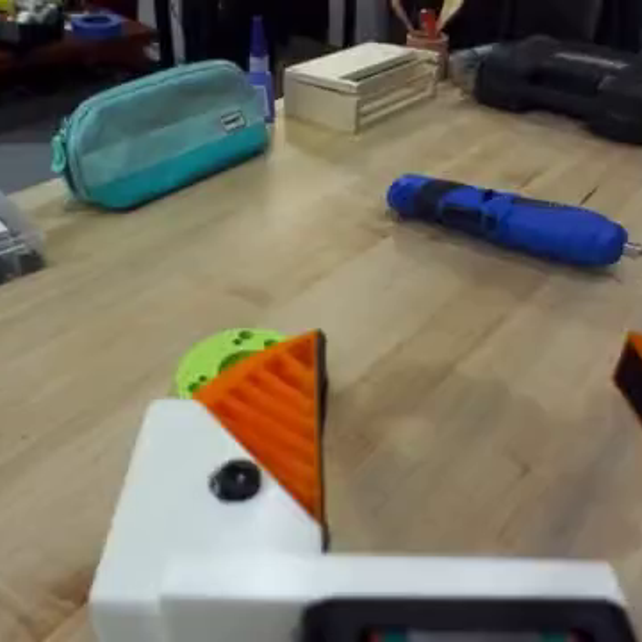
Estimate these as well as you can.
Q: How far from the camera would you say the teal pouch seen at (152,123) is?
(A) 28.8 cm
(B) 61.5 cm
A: B
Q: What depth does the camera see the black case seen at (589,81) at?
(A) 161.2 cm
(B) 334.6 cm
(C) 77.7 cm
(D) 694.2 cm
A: C
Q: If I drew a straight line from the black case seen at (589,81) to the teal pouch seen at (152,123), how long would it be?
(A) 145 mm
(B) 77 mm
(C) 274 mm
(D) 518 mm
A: D
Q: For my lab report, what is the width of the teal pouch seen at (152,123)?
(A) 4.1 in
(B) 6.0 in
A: A
